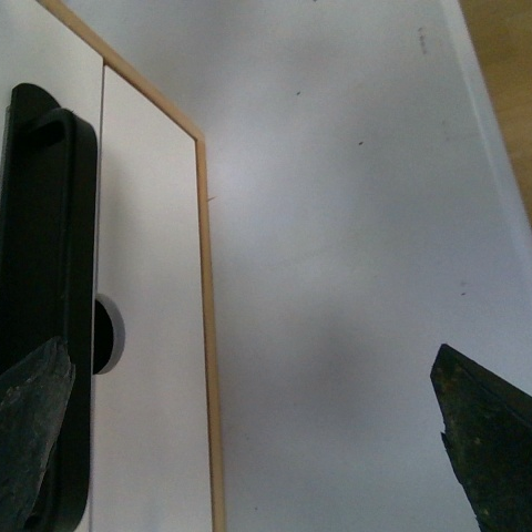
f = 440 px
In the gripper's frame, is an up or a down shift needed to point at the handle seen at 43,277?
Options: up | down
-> down
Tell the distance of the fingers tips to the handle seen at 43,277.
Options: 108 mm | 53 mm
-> 108 mm
